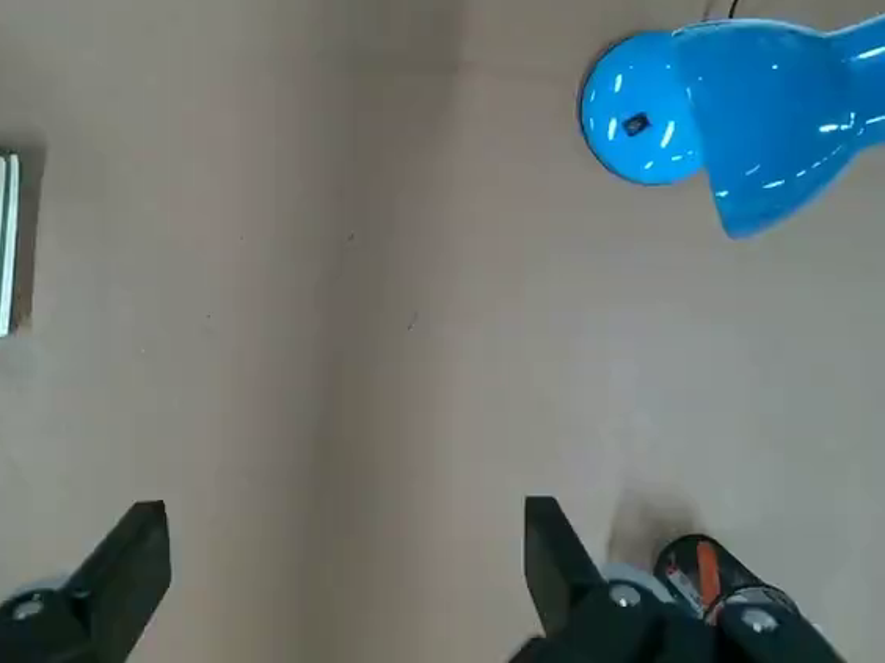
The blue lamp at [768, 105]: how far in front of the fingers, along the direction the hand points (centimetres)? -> The blue lamp at [768, 105]: 11.6 cm.
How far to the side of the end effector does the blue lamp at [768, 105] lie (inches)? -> Roughly 6.7 in to the right for the blue lamp at [768, 105].
